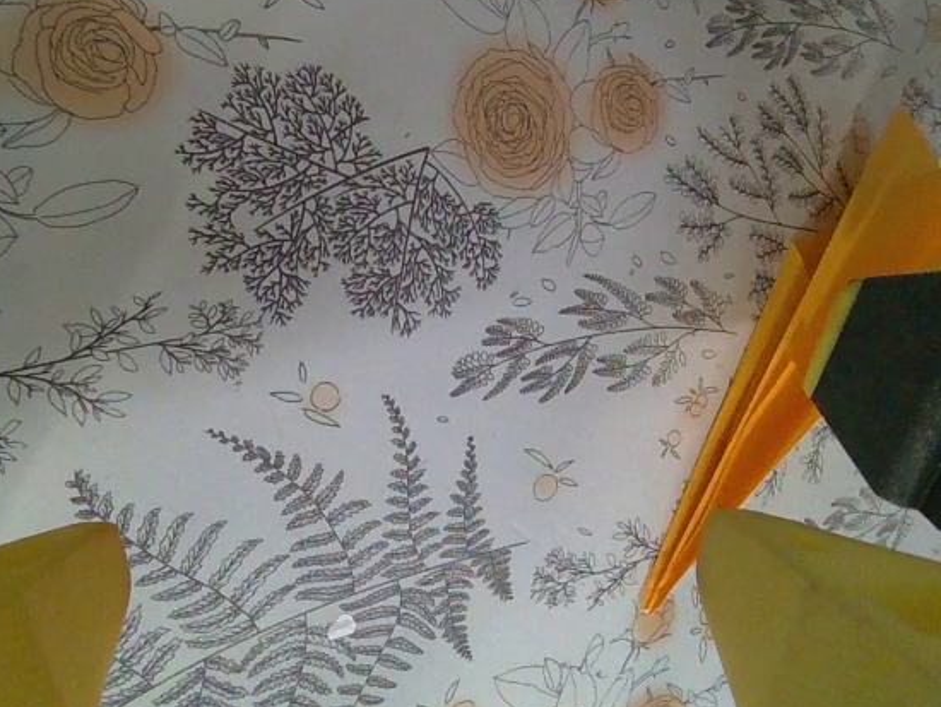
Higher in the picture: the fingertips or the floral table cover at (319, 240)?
The floral table cover at (319, 240)

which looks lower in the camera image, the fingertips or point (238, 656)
Point (238, 656)

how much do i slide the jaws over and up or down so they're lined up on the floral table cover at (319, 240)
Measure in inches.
Left by 0.8 in, up by 0.6 in

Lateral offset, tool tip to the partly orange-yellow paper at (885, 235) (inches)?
Right by 6.7 in

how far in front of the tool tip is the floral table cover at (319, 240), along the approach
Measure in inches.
3.2 in

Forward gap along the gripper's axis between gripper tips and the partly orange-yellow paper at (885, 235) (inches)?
6.0 in

